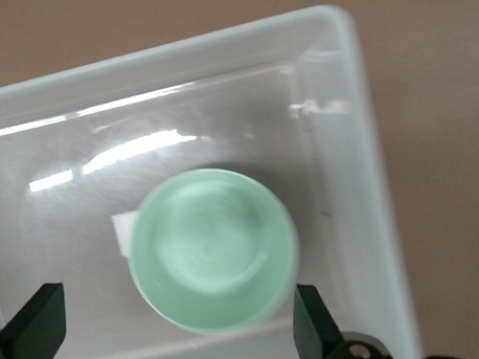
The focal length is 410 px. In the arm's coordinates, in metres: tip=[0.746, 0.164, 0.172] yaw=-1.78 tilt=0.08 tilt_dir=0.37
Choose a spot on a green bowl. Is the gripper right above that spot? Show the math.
Green bowl: at (213, 250)
Going straight down, the gripper lands at: (203, 227)
Offset right in the picture ≈ 0.008 m
Offset up in the picture ≈ -0.021 m
Picture right, in the arm's axes = (cos(yaw), sin(yaw)) = (cos(-1.78), sin(-1.78)) = (-0.208, -0.978)
Picture up, in the arm's axes = (-sin(yaw), cos(yaw)) = (0.978, -0.208)
Move = offset right × picture right + offset up × picture up = 0.008 × (-0.208, -0.978) + (-0.021) × (0.978, -0.208) = (-0.022, -0.003) m
Goal = tip + move = (0.746, 0.164) + (-0.022, -0.003) = (0.724, 0.161) m
Length of the move = √((-0.022)² + (-0.003)²) = 0.022 m
Lined up (within 0.02 m)? 0.022 ≥ 0.02, so no
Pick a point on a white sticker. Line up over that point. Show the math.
White sticker: at (121, 232)
Going straight down, the gripper lands at: (203, 227)
Offset right in the picture ≈ -0.069 m
Offset up in the picture ≈ -0.004 m
Picture right, in the arm's axes = (cos(yaw), sin(yaw)) = (cos(-1.78), sin(-1.78)) = (-0.208, -0.978)
Picture up, in the arm's axes = (-sin(yaw), cos(yaw)) = (0.978, -0.208)
Move = offset right × picture right + offset up × picture up = -0.069 × (-0.208, -0.978) + (-0.004) × (0.978, -0.208) = (0.010, 0.068) m
Goal = tip + move = (0.746, 0.164) + (0.010, 0.068) = (0.756, 0.232) m
Length of the move = √(0.010² + 0.068²) = 0.069 m
Already lined up (within 0.02 m)? 0.069 ≥ 0.02, so no
